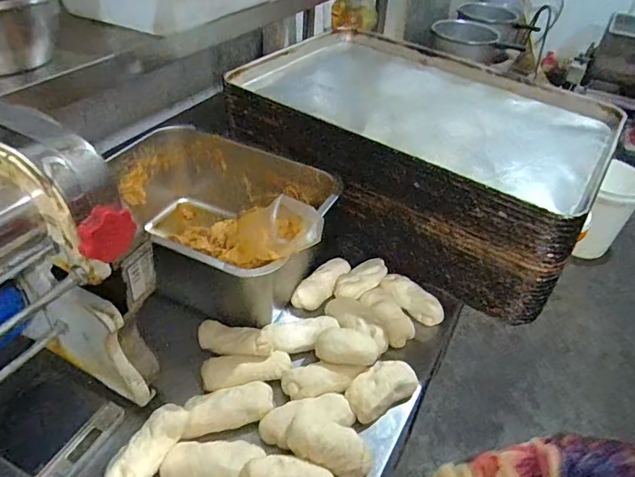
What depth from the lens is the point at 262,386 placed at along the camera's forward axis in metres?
0.59

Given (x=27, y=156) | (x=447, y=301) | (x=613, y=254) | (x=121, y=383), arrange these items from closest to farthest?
(x=27, y=156)
(x=121, y=383)
(x=447, y=301)
(x=613, y=254)

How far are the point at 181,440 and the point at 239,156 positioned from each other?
17.82 inches

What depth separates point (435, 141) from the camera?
76.5 centimetres

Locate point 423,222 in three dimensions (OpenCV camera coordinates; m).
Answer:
(0.158, -0.023, 0.692)

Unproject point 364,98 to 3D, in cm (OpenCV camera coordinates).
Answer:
(8.8, -26.4, 88.5)

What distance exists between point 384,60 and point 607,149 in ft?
1.51

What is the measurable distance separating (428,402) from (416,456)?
16.4cm

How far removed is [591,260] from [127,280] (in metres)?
2.19

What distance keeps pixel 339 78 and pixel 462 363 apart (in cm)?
113.7

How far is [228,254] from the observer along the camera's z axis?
0.58 meters

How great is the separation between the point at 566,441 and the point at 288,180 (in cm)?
56.7

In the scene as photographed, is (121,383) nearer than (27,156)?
No

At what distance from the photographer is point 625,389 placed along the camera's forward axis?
167.0 centimetres

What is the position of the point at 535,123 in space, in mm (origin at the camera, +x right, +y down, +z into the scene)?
(376, -199, 796)

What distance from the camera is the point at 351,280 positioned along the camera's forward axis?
715mm

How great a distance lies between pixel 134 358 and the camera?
551mm

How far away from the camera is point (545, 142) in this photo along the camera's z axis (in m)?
0.75

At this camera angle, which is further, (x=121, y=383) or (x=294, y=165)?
(x=294, y=165)

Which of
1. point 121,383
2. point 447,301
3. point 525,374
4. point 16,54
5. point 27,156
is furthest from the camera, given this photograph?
point 525,374

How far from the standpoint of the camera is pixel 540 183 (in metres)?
0.66

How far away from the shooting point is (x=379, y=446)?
56.8cm

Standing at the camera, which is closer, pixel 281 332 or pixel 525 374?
pixel 281 332
